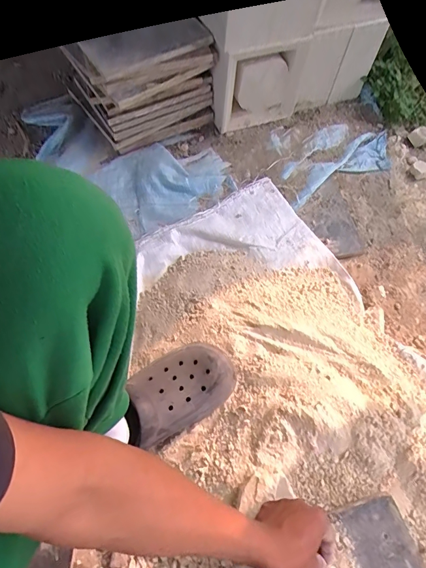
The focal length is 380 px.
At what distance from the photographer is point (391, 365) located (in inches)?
25.48

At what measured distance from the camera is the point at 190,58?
819mm

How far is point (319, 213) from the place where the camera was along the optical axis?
0.847 metres

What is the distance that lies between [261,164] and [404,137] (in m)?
0.401

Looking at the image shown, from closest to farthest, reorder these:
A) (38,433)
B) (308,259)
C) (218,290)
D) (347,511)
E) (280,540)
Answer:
(38,433) → (280,540) → (347,511) → (218,290) → (308,259)

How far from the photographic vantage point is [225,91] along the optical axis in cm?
87.9

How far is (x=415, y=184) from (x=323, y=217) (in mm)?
273

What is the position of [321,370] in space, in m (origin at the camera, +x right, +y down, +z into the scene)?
(0.176, 0.140, 0.616)

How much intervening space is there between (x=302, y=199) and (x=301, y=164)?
11.4 centimetres

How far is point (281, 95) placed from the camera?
93.7cm

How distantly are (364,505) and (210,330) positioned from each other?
1.115 feet

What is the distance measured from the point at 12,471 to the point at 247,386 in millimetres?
422

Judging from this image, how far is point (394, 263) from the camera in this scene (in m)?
0.807

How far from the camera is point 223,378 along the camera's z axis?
1.831ft

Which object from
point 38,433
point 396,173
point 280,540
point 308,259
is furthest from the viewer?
point 396,173

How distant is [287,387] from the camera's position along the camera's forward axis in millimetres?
595

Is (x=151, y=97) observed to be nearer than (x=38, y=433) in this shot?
No

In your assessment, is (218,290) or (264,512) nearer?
(264,512)

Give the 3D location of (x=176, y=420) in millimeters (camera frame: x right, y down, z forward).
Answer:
(-53, 194, 541)

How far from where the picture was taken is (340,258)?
2.626 feet

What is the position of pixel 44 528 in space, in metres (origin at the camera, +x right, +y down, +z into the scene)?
(-0.109, 0.159, 0.246)

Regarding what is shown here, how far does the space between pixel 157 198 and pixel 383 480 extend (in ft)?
2.221

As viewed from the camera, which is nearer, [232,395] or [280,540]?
[280,540]
